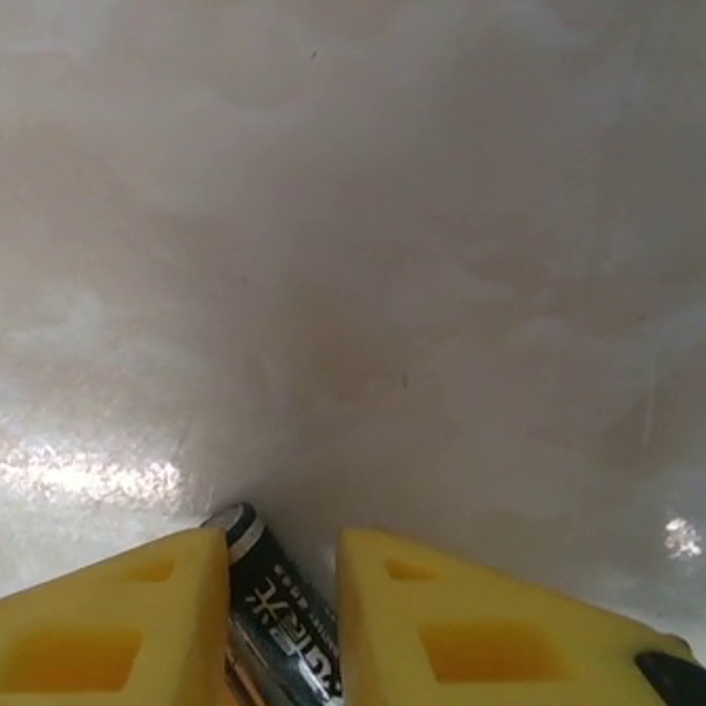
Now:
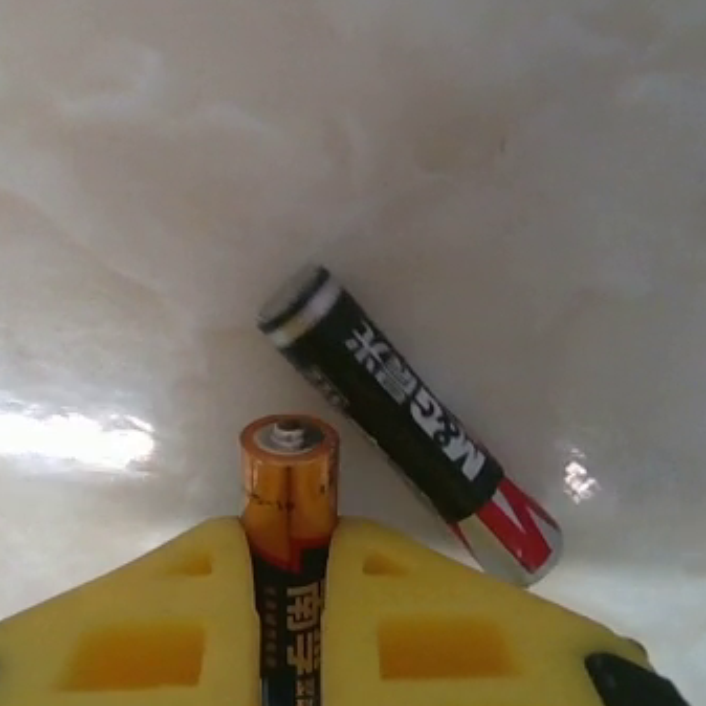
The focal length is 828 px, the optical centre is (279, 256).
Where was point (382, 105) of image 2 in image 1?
[293, 342]
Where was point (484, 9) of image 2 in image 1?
[381, 259]
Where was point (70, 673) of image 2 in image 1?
on the gripper
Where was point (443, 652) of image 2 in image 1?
on the gripper
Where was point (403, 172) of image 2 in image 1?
[317, 401]
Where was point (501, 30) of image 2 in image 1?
[398, 277]
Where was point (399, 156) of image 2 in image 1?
[312, 386]
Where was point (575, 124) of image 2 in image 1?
[473, 361]
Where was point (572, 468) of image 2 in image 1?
hidden
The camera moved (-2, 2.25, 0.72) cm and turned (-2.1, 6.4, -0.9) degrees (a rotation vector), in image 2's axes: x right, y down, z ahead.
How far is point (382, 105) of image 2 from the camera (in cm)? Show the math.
In image 1: (293, 342)
Lens distortion: small
With the camera's turn undone = (293, 342) rotated by (2.1, -6.4, 0.9) degrees = (199, 311)
Shift in y = 311 - 105 = 206 px
Pixels from centre = 311 - 256 = 55 px
Depth = (focal length × move down - pixels from centre × move ahead) / shift = (828 × 2.25 - 55 × 0.72) / 206 = (1863 - 39.6) / 206 = 1823.4 / 206 = 8.9 cm
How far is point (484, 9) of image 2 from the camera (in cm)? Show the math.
In image 1: (381, 259)
Lens distortion: small
With the camera's turn undone = (381, 259) rotated by (2.1, -6.4, 0.9) degrees = (288, 230)
Shift in y = 230 - 9 = 221 px
Pixels from centre = 230 - 256 = -26 px
Depth = (focal length × move down - pixels from centre × move ahead) / shift = (828 × 2.25 - (-26) × 0.72) / 221 = (1863 - (-18.72)) / 221 = 1881.72 / 221 = 8.5 cm
